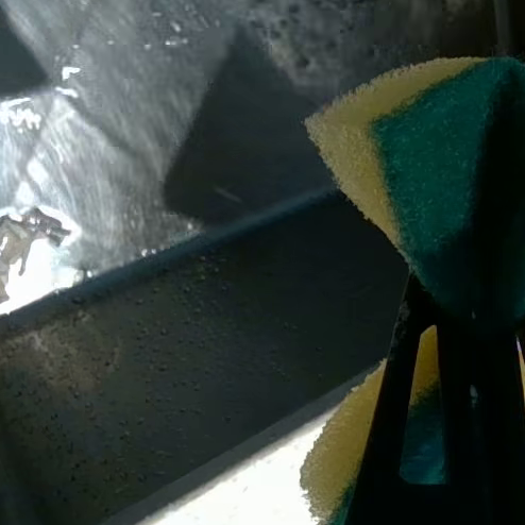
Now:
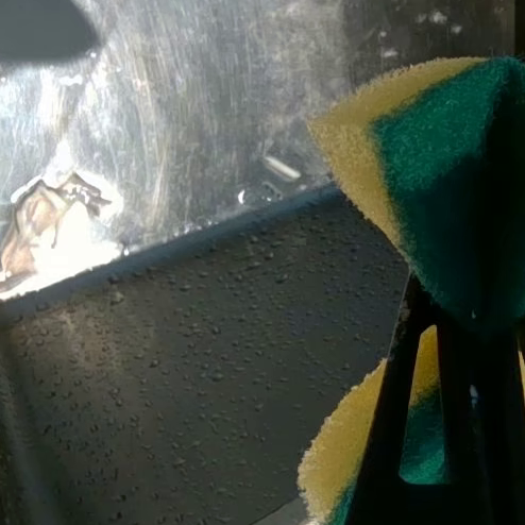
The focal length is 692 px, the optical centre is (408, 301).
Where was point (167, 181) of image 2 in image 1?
[120, 211]
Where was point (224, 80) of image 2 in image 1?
[166, 120]
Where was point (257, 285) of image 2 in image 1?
[204, 295]
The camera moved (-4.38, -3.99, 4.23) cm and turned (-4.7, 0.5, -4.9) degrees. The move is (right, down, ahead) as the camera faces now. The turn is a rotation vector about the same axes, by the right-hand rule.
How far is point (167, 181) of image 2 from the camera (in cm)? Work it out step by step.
Match in image 1: (120, 211)
Lens distortion: small
Without the rotation = (120, 211) rotated by (4.7, -0.5, 4.9) degrees = (120, 127)
Parallax in y = 127 - 181 = -54 px
Pixels from centre = 127 - 301 = -174 px
Depth = (focal length · move down - pixels from centre · move ahead) / parallax = (692 · (-3.99) - (-174) · 4.23) / (-54) = (-2761.08 - (-736.02)) / (-54) = -2025.06 / (-54) = 37.5 cm
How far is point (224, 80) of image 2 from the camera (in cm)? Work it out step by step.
Match in image 1: (166, 120)
Lens distortion: small
Without the rotation = (166, 120) rotated by (4.7, -0.5, 4.9) degrees = (172, 36)
Parallax in x = 172 - 224 = -52 px
Pixels from centre = 172 - 408 = -236 px
Depth = (focal length · move right - pixels from centre · move ahead) / parallax = (692 · (-4.38) - (-236) · 4.23) / (-52) = (-3030.96 - (-998.28)) / (-52) = -2032.68 / (-52) = 39.1 cm
